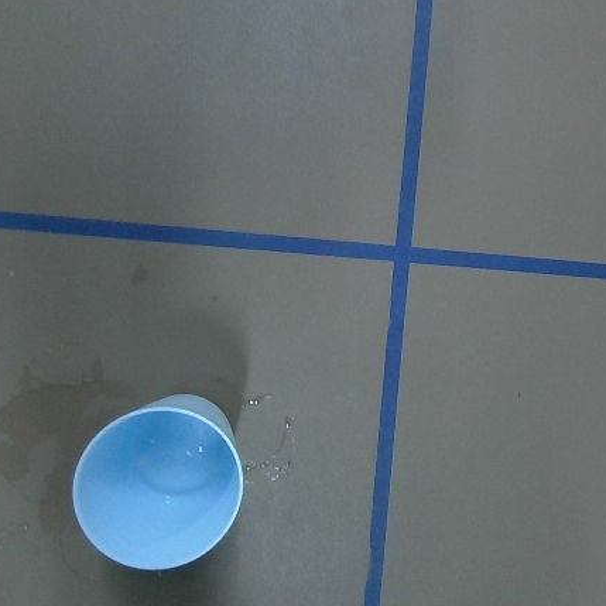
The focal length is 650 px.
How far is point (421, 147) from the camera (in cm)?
42.1
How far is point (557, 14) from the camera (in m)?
0.437
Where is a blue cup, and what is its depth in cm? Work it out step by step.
Pixel: (160, 475)
Edges: (128, 414), (191, 560)
Apparent size = sqrt((191 - 128)^2 + (560 - 414)^2) = 159 px
Real size ≈ 8.8 cm
Depth = focal length * real size / apparent size = 650 * 8.8 / 159 = 36.0 cm
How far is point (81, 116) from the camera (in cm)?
38.8
